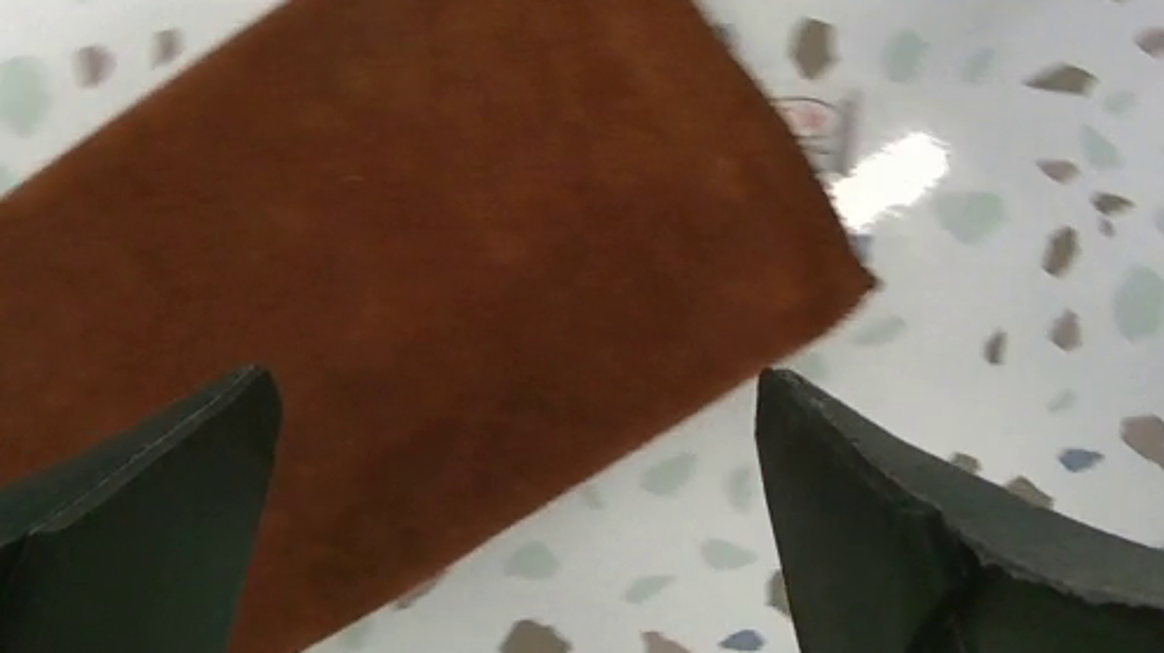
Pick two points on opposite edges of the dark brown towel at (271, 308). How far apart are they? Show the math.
Actual span ≈ 14.9 cm
Edge pixels: (140, 106), (439, 568)
Span in the image = sqrt((439 - 140)^2 + (568 - 106)^2) = 550 px
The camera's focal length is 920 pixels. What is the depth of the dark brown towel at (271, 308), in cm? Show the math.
Distance = focal length * actual span / span in the image = 920 * 14.9 / 550 = 24.9 cm
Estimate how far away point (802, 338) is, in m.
0.248
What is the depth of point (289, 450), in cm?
25.0
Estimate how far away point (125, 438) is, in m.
0.109
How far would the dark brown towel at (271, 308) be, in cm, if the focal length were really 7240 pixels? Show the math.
Distance = focal length * actual span / span in the image = 7240 * 14.9 / 550 = 196.1 cm
